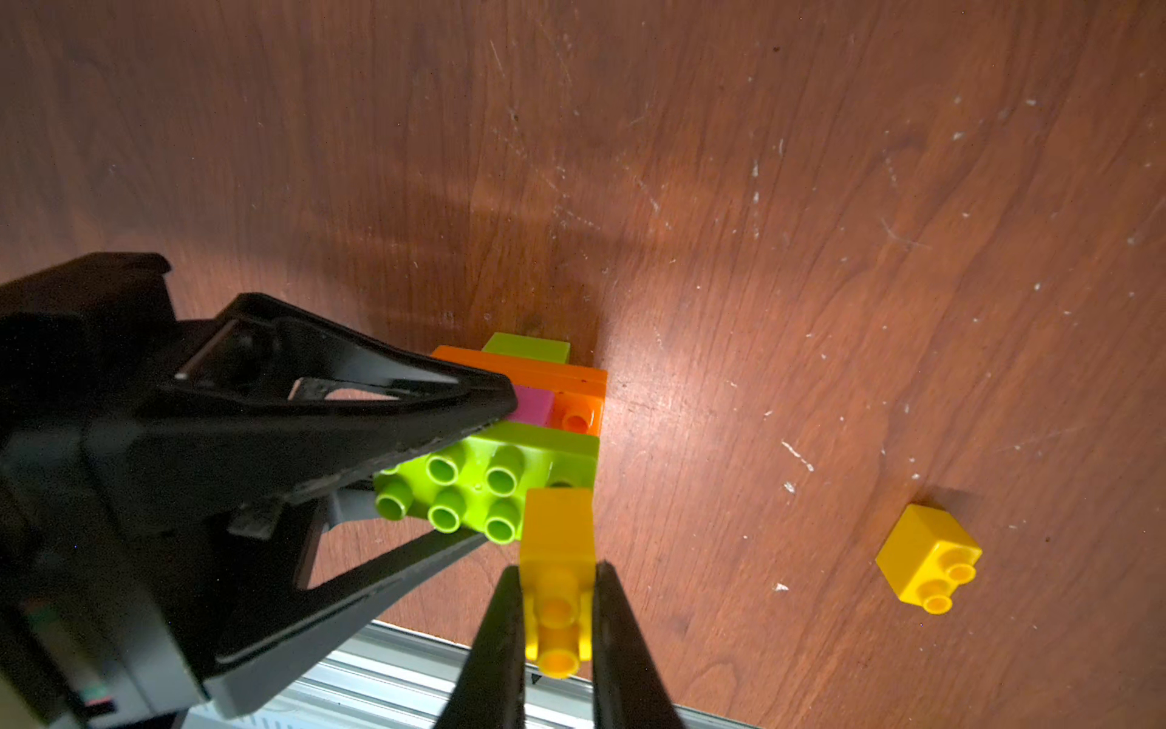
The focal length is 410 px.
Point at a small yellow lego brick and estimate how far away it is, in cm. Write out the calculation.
Pixel: (929, 553)
Edges: (903, 601), (955, 519)
Span in the image = √((955 − 903)² + (601 − 519)²) = 97 px
Actual span ≈ 3.6 cm
Depth = focal length × actual span ÷ span in the image = 410 × 3.6 ÷ 97 = 15.2 cm
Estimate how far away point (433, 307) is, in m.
0.171
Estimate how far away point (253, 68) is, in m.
0.148
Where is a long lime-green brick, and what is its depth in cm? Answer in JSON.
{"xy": [560, 454], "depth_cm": 11.7}
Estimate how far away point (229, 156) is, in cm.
16.2
